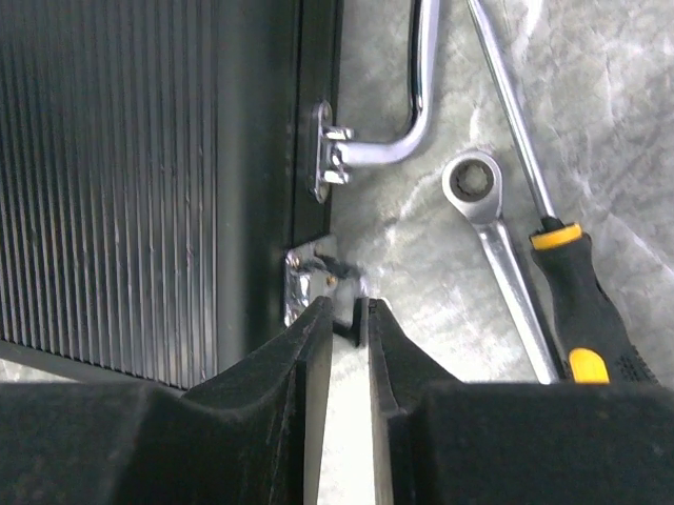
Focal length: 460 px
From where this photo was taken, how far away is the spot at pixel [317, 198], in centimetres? 16.6 cm
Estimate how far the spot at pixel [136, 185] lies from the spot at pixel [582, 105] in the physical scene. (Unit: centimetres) 15.4 cm
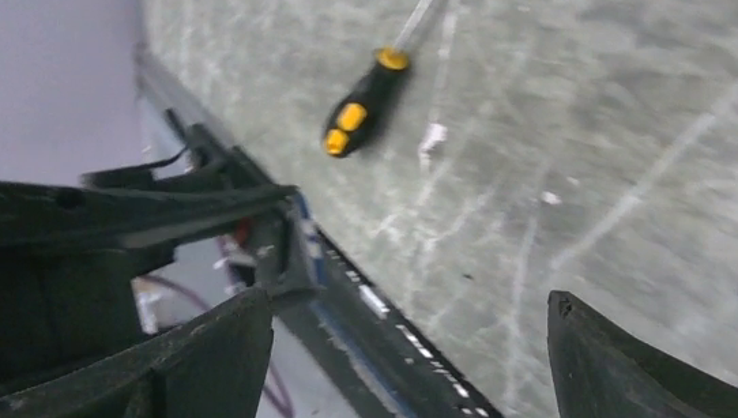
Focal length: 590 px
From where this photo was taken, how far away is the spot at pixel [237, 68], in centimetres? 51.9 cm
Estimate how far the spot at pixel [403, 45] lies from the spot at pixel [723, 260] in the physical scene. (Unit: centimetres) 19.5 cm
